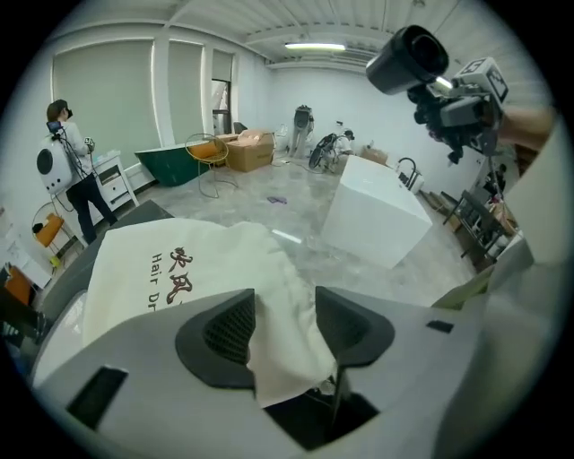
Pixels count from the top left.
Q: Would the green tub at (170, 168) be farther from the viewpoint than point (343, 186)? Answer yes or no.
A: yes
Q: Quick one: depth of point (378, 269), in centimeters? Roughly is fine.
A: Somewhere near 103 cm.
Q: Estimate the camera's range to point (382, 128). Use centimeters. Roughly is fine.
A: Point (382, 128) sits about 265 cm away.
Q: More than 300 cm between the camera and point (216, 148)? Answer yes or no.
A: no
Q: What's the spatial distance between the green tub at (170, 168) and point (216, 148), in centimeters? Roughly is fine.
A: Looks like 75 cm.
